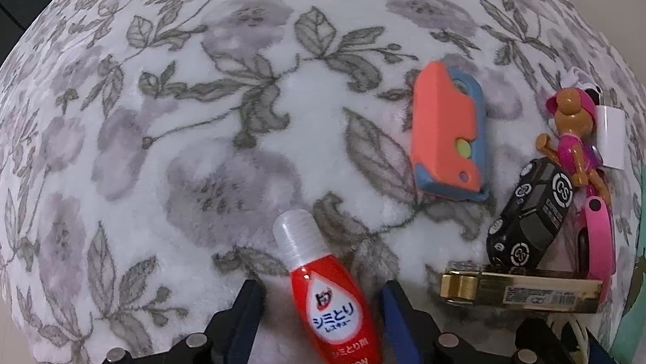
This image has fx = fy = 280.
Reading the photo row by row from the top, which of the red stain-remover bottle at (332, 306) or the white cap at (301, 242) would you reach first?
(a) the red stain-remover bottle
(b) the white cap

(b)

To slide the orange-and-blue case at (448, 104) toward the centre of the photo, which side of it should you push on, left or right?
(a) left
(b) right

(b)

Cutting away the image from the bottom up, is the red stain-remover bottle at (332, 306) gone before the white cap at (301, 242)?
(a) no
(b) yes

(b)

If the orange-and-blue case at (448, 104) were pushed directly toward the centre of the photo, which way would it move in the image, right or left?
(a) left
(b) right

(a)

